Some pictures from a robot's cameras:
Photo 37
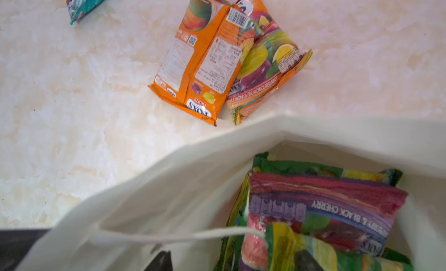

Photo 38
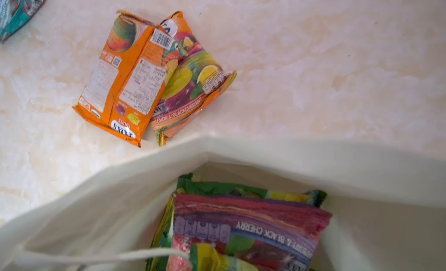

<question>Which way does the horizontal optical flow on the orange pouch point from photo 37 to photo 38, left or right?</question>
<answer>Left</answer>
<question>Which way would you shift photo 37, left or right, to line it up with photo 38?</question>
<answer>Left</answer>
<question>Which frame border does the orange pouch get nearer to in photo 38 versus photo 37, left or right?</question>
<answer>Left</answer>
